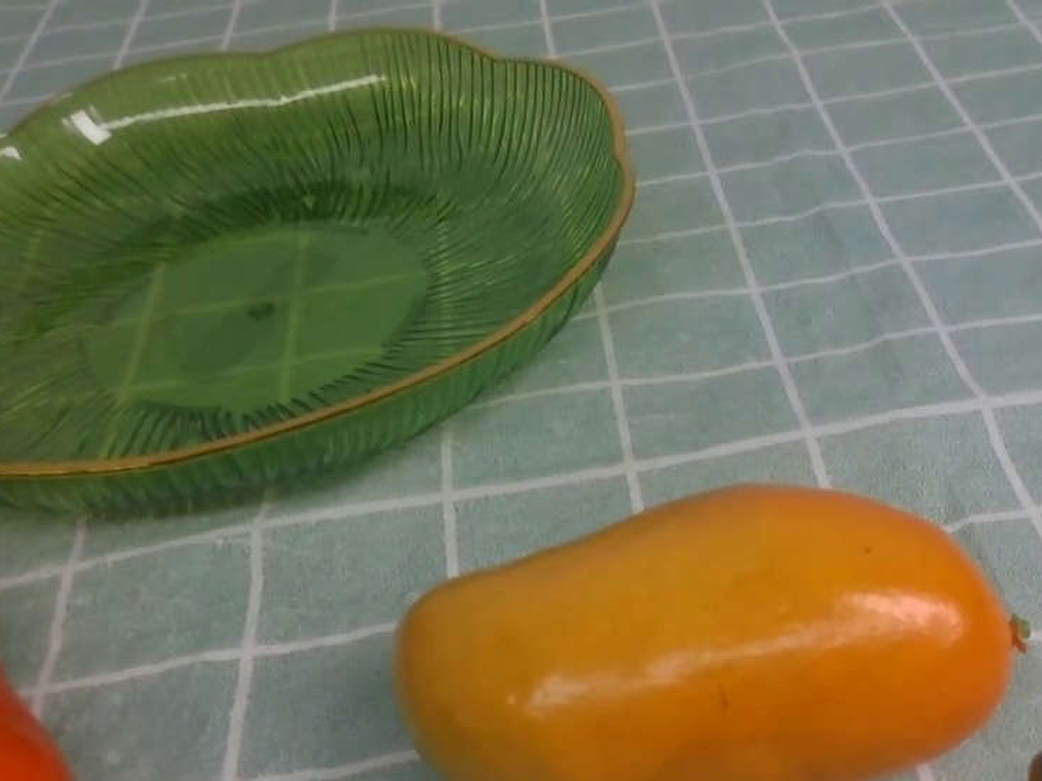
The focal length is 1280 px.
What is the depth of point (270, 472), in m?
0.33
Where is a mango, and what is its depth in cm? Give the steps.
Pixel: (683, 672)
Edge pixels: (415, 744), (987, 581)
Span in the image = sqrt((987 - 415)**2 + (744 - 581)**2) = 595 px
True span ~ 11.2 cm
Depth = focal length * true span / span in the image = 1280 * 11.2 / 595 = 24.1 cm
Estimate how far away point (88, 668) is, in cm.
30.5
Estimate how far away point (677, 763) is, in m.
0.23
